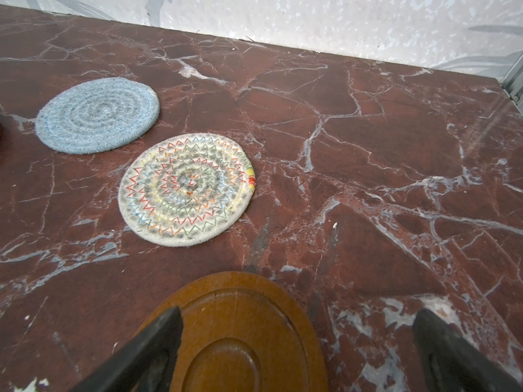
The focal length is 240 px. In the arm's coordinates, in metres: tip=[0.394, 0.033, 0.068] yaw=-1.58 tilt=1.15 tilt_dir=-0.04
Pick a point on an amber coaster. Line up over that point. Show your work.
Amber coaster: at (248, 344)
Spot straight below the gripper: (284, 340)
Offset right in the picture ≈ -0.020 m
Offset up in the picture ≈ -0.002 m
Picture right, in the arm's axes = (cos(yaw), sin(yaw)) = (cos(-1.58), sin(-1.58)) = (-0.009, -1.000)
Picture up, in the arm's axes = (-sin(yaw), cos(yaw)) = (1.000, -0.009)
Move = offset right × picture right + offset up × picture up = -0.020 × (-0.009, -1.000) + (-0.002) × (1.000, -0.009) = (-0.002, 0.020) m
Goal = tip + move = (0.394, 0.033) + (-0.002, 0.020) = (0.392, 0.053) m
Length of the move = √((-0.002)² + 0.020²) = 0.02010 m
Lined up already (within 0.02 m)? 0.02010 ≥ 0.02, so no
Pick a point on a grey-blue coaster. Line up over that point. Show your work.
Grey-blue coaster: at (105, 111)
Spot straight below the gripper: (284, 340)
Offset right in the picture ≈ -0.183 m
Offset up in the picture ≈ 0.184 m
Picture right, in the arm's axes = (cos(yaw), sin(yaw)) = (cos(-1.58), sin(-1.58)) = (-0.009, -1.000)
Picture up, in the arm's axes = (-sin(yaw), cos(yaw)) = (1.000, -0.009)
Move = offset right × picture right + offset up × picture up = -0.183 × (-0.009, -1.000) + 0.184 × (1.000, -0.009) = (0.186, 0.181) m
Goal = tip + move = (0.394, 0.033) + (0.186, 0.181) = (0.580, 0.214) m
Length of the move = √(0.186² + 0.181²) = 0.260 m
Lined up already (within 0.02 m)? 0.260 ≥ 0.02, so no
